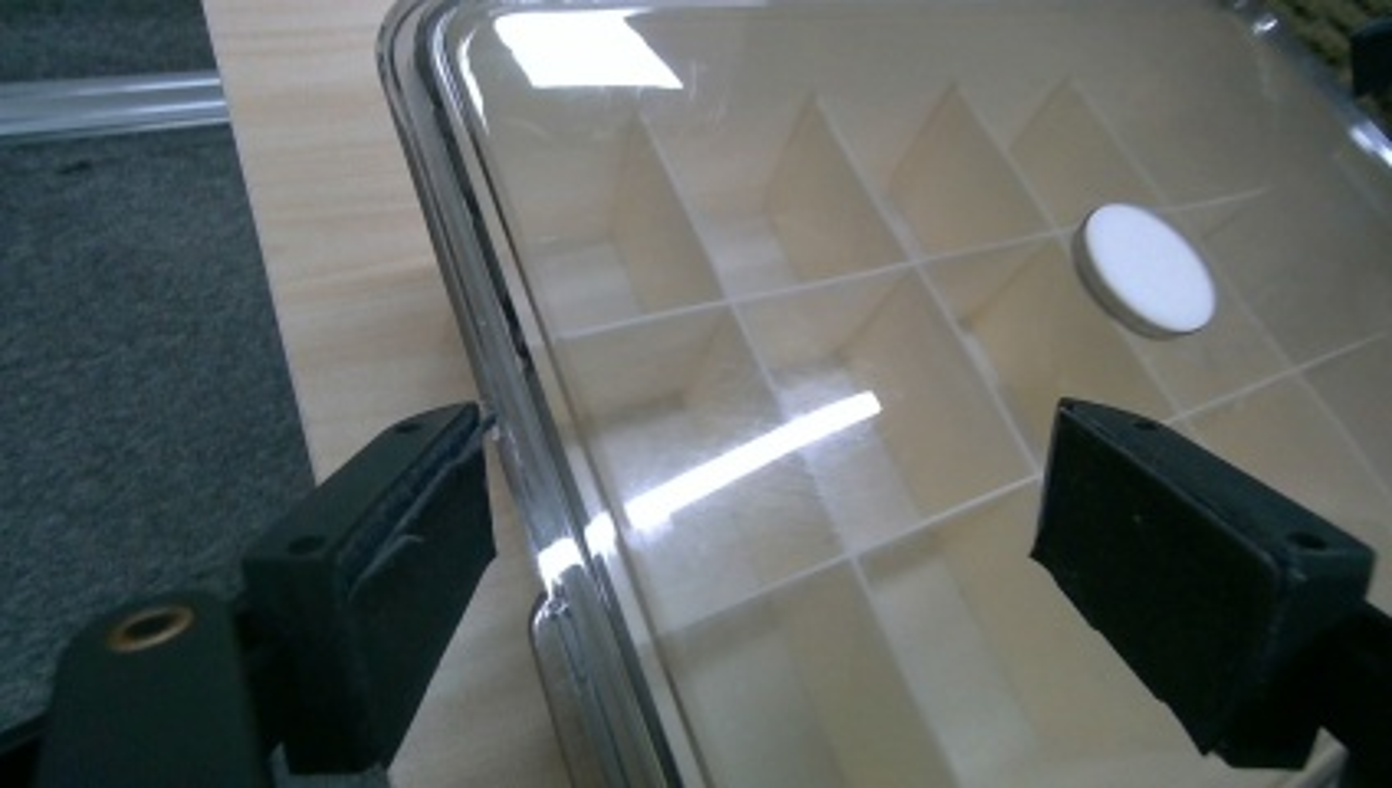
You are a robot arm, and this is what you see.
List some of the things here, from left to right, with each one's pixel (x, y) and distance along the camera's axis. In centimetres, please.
- clear plastic compartment box: [776, 320]; 18.6 cm
- white round cap: [1144, 270]; 16.1 cm

